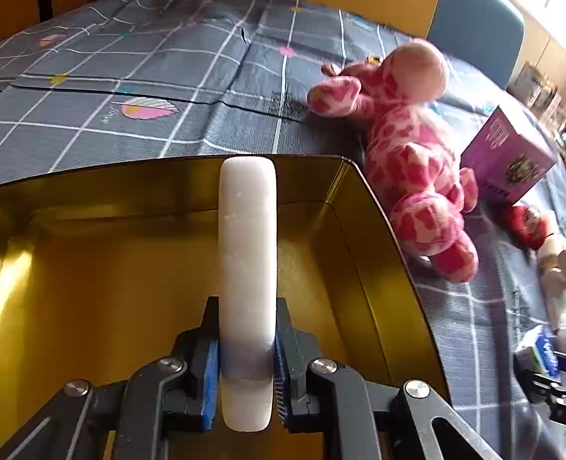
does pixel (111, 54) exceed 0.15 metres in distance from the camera Yes
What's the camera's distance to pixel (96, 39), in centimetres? 39.1 centimetres from the camera.
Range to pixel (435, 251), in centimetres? It's 17.6 centimetres away.
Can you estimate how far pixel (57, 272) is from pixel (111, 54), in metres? My estimate is 0.375 metres.
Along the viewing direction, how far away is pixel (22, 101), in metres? I'd say 0.263 metres.
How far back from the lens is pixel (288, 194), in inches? I'd say 9.1 inches.
